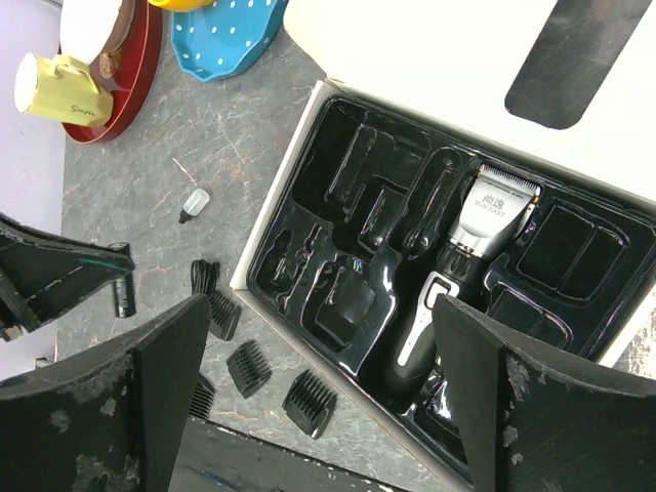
If this image were rotated 180 degrees, which side of the clipper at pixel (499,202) would the gripper be on, right or left?
Right
From the camera's view, which way, right or left, would the gripper need to slide to meet the clipper?
Right
